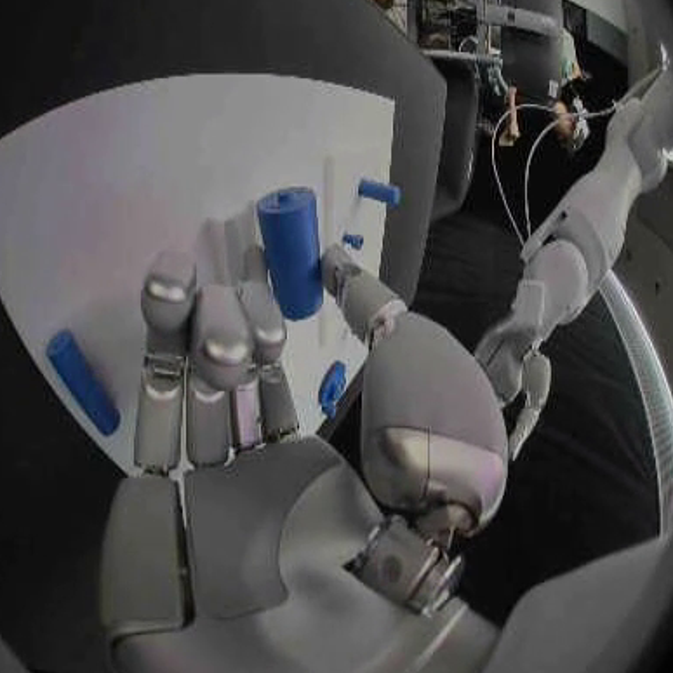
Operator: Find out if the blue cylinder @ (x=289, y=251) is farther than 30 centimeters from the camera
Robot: No.
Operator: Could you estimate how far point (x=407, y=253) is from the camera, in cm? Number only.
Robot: 53.0
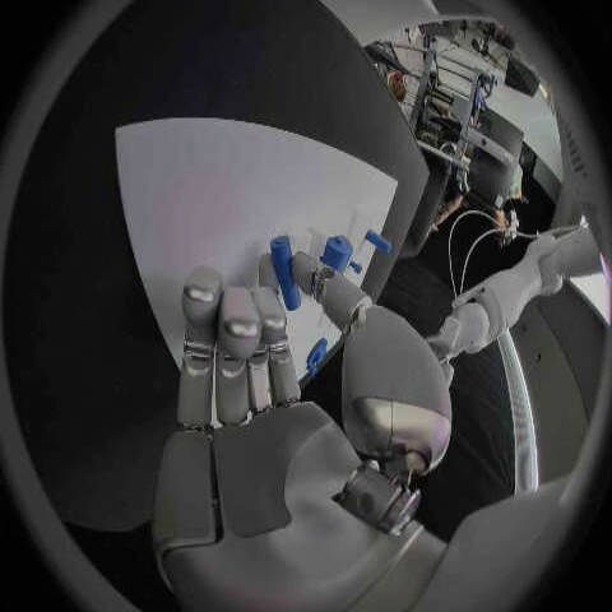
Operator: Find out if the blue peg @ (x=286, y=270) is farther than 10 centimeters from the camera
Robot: Yes.
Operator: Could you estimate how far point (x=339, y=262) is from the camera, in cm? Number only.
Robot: 16.4
